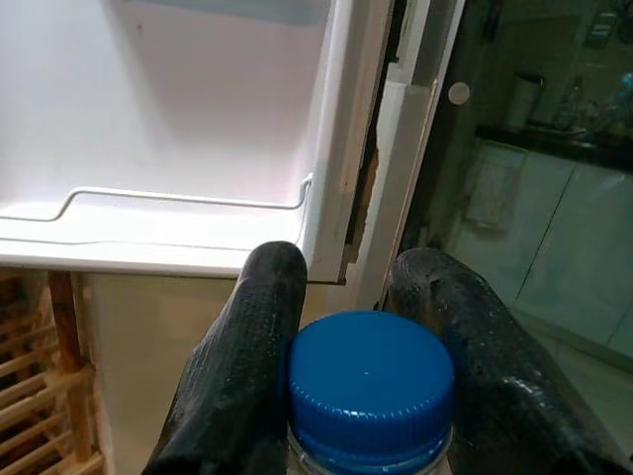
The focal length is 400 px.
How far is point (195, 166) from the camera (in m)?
0.317
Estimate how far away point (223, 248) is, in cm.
30.1
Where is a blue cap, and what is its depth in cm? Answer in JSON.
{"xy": [372, 375], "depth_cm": 6.4}
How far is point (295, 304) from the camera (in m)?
0.077
